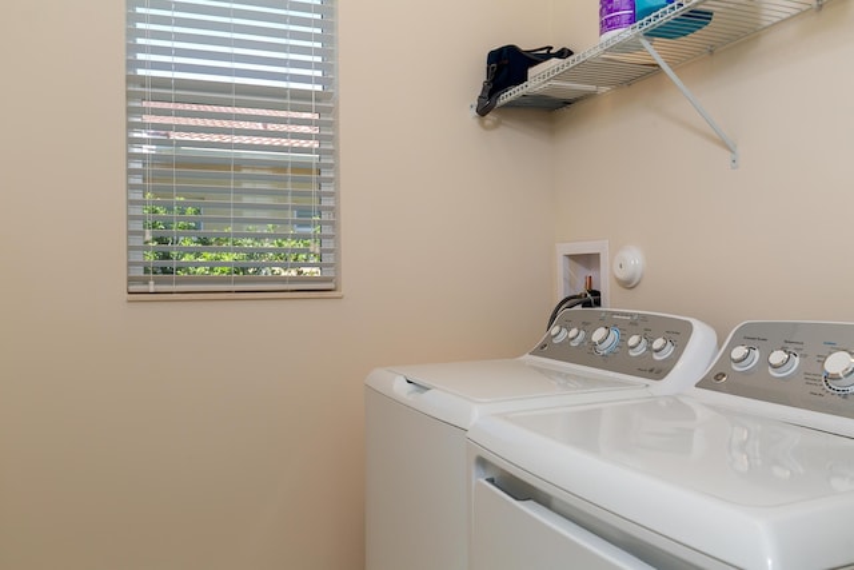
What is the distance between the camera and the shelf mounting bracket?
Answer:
2.25 m.
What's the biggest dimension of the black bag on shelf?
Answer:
0.30 m.
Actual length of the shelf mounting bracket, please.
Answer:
0.38 m.
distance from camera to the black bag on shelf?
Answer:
2.79 m.
